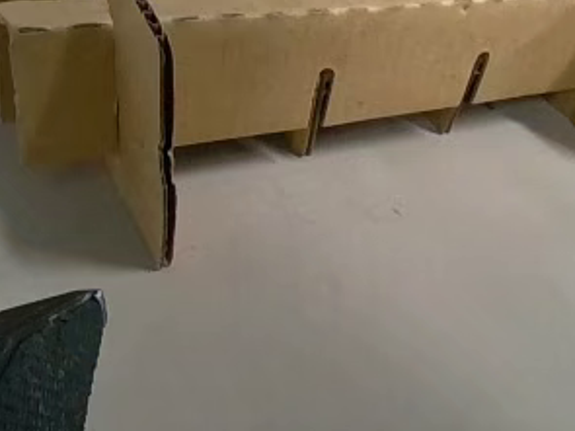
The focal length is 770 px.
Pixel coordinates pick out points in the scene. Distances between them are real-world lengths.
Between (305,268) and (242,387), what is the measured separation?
0.033 meters

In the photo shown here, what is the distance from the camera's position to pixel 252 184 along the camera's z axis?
0.173 m

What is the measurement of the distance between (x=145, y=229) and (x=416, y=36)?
80 mm

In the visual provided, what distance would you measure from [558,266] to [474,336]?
0.113 ft

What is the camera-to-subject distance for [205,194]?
16.8cm

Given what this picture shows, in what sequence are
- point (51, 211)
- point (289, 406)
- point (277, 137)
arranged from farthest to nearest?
1. point (277, 137)
2. point (51, 211)
3. point (289, 406)

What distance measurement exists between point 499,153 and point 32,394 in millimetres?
153

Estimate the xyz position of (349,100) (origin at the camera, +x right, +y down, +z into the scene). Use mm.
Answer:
(15, -27, 186)

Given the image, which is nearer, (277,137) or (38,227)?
(38,227)

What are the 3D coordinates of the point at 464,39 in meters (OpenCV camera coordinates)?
(0.044, -0.043, 0.191)

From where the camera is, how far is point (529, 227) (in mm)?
181

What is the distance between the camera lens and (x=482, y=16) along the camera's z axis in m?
0.191

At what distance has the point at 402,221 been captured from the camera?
17.4cm

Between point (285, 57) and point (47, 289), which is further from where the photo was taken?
point (285, 57)

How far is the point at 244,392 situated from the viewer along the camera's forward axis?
131 mm

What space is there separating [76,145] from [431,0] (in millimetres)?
87

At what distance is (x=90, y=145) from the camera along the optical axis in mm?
158

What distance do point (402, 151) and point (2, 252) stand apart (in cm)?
9.9

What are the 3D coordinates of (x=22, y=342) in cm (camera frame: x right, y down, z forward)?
(-2.7, 1.3, 7.7)

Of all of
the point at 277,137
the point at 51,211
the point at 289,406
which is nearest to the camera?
the point at 289,406

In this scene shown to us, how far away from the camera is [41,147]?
155mm

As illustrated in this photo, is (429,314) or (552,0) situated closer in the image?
(429,314)

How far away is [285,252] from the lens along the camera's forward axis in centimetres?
15.9
